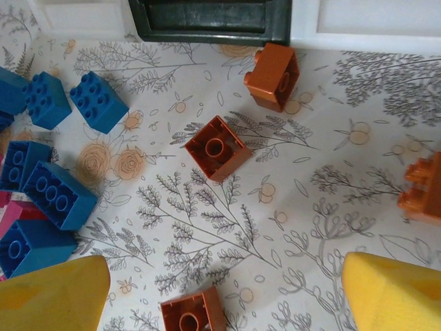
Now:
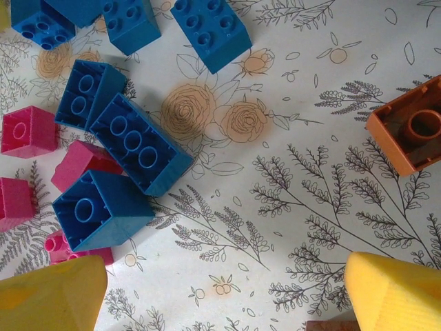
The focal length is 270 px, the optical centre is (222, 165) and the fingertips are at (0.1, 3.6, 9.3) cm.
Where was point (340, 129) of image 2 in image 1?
[186, 157]
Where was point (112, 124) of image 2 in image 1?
[37, 184]
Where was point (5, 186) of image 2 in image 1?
out of view
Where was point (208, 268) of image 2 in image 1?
[115, 276]
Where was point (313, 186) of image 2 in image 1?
[174, 201]
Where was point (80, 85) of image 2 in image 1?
[14, 159]
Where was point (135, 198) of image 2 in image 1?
[58, 234]
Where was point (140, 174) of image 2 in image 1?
[57, 216]
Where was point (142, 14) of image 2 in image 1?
[52, 101]
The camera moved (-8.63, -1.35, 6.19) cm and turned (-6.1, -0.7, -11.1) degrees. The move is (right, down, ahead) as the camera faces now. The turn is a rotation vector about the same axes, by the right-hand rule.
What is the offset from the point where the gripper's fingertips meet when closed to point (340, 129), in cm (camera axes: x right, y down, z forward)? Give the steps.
Match in image 1: (186, 157)
Lens distortion: small
Without the rotation = (186, 157) rotated by (6.1, 0.7, 11.1) degrees = (194, 122)
Shift in x = 194 - 340 = -146 px
Pixels from centre = 194 - 222 = -28 px
Depth = (focal length * move right - pixels from centre * move ahead) / shift = (270 * (-8.63) - (-28) * 6.19) / (-146) = (-2330.1 - (-173.32)) / (-146) = -2156.78 / (-146) = 14.8 cm
Right of the camera = (x - centre x) * depth / focal length = (340 - 222) * 14.8 / 270 = 6.5 cm
Down from the camera = (y - centre y) * depth / focal length = (129 - 165) * 14.8 / 270 = -2.0 cm
Offset = (right, down, depth) - fingertips = (6.5, -2.0, 14.8) - (0.1, 3.6, 9.3) = (6.4, -5.6, 5.5) cm
Would closing now pinch that exact spot? no
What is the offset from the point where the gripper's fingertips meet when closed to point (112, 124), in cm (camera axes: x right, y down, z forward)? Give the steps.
Match in image 1: (37, 184)
Lens distortion: small
Without the rotation = (37, 184) rotated by (6.1, 0.7, 11.1) degrees = (43, 120)
Shift in x = 43 - 112 = -69 px
Pixels from centre = 43 - 222 = -179 px
Depth = (focal length * move right - pixels from centre * move ahead) / shift = (270 * (-8.63) - (-179) * 6.19) / (-69) = (-2330.1 - (-1108.01)) / (-69) = -1222.09 / (-69) = 17.7 cm
Right of the camera = (x - centre x) * depth / focal length = (112 - 222) * 17.7 / 270 = -7.2 cm
Down from the camera = (y - centre y) * depth / focal length = (124 - 165) * 17.7 / 270 = -2.7 cm
Offset = (right, down, depth) - fingertips = (-7.2, -2.7, 17.7) - (0.1, 3.6, 9.3) = (-7.3, -6.3, 8.4) cm
Would closing now pinch that exact spot? no
